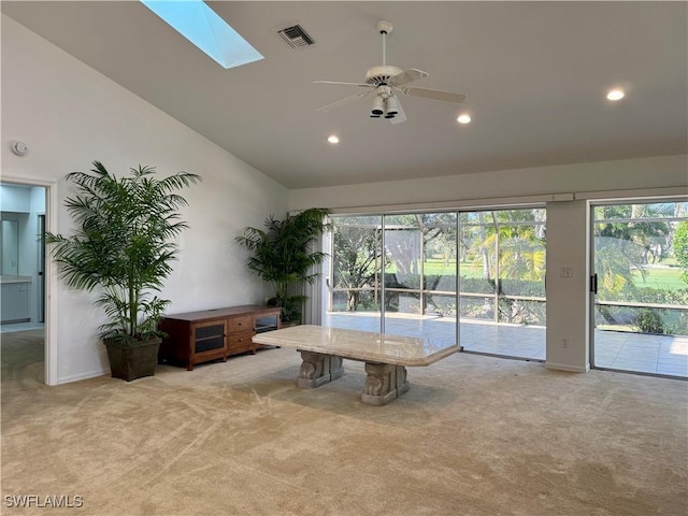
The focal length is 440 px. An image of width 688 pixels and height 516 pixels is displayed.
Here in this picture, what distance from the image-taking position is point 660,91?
12.4ft

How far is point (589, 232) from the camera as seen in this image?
5305 millimetres

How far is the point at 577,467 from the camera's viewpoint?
9.11ft

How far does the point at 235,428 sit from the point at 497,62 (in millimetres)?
3633

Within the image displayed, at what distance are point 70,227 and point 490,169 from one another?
490 cm

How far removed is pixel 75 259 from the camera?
444 centimetres

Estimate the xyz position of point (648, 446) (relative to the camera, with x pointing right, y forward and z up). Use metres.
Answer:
(2.14, 3.08, -1.32)

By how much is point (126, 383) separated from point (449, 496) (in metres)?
3.48

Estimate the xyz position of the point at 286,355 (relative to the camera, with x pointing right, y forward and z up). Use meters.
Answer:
(-0.77, 5.86, -1.30)

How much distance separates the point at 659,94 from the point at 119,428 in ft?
17.1

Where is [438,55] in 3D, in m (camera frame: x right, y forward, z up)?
(0.79, 3.70, 1.71)

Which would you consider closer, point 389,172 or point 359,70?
point 359,70

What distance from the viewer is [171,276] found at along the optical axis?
5.55 metres

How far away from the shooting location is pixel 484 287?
626 cm

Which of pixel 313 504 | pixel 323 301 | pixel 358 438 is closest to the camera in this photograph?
pixel 313 504

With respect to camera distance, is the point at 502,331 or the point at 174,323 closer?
the point at 174,323

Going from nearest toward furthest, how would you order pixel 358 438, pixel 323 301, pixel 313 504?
pixel 313 504 → pixel 358 438 → pixel 323 301

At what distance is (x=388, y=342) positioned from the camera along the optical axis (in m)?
4.17

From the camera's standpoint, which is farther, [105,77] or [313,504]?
[105,77]

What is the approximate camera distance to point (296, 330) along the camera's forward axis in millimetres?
4801

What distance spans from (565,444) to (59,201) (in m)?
5.04

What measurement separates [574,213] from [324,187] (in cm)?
365

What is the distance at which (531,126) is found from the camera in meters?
4.55
